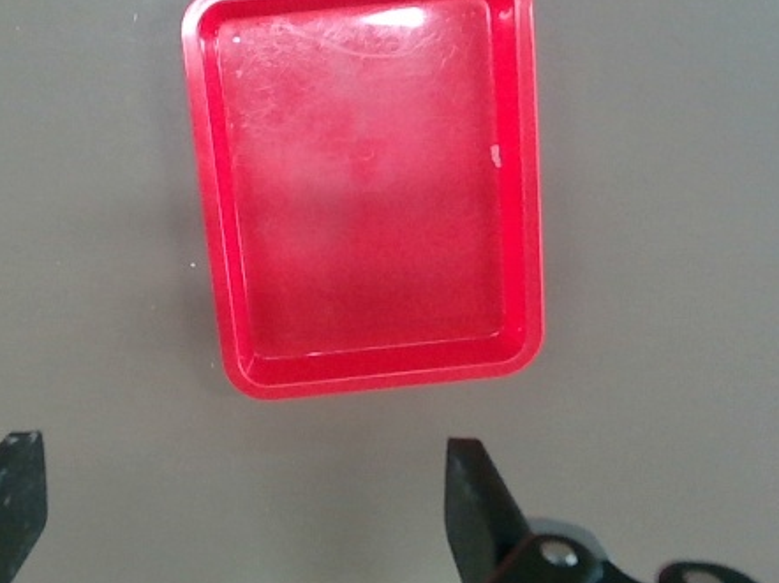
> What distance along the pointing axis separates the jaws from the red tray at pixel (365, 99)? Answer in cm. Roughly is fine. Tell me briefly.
40 cm forward.
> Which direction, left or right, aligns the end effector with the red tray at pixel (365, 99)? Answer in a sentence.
That's right.
